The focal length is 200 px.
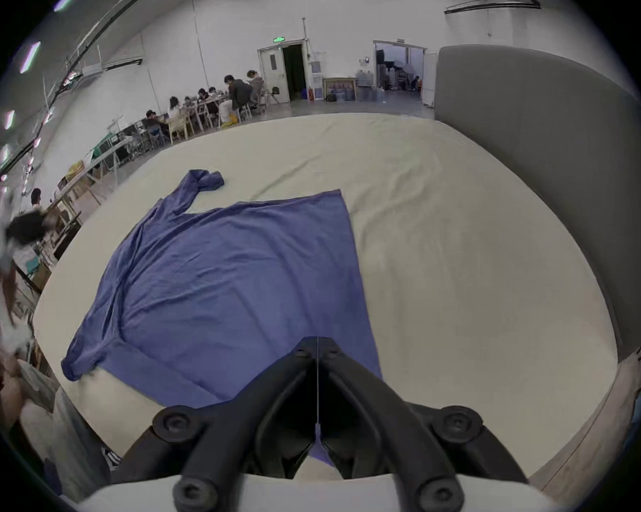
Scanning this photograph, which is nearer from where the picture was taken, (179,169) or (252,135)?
(179,169)

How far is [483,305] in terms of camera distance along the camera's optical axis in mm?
209

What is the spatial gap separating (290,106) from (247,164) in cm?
588.5

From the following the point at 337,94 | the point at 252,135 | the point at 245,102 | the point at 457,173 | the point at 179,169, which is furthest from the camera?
the point at 337,94

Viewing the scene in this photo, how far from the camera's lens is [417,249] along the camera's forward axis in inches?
11.07

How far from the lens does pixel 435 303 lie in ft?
0.731

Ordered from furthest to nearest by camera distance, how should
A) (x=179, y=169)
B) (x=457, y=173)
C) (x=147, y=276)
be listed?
(x=179, y=169)
(x=457, y=173)
(x=147, y=276)

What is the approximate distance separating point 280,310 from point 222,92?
583.5cm

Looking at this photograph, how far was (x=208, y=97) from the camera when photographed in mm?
3410

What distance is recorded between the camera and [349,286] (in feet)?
0.819

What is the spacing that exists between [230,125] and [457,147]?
4.888 metres

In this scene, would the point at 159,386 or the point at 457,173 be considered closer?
the point at 159,386

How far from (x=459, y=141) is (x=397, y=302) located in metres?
0.848

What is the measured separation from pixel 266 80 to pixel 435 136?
6.928 metres

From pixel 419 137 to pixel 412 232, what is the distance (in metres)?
0.589

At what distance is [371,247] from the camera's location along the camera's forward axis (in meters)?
0.290

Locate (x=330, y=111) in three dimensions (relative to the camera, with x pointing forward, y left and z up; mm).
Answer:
(3808, -243, 3245)

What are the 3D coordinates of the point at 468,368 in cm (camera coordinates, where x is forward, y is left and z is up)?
(16.3, -16.4, -12.5)

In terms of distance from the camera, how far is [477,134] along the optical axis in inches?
24.37

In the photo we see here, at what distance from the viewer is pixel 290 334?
0.707ft

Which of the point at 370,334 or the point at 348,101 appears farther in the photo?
the point at 348,101

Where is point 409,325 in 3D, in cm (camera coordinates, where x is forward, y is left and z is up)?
(21.0, -10.1, -7.9)

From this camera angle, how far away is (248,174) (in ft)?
1.629
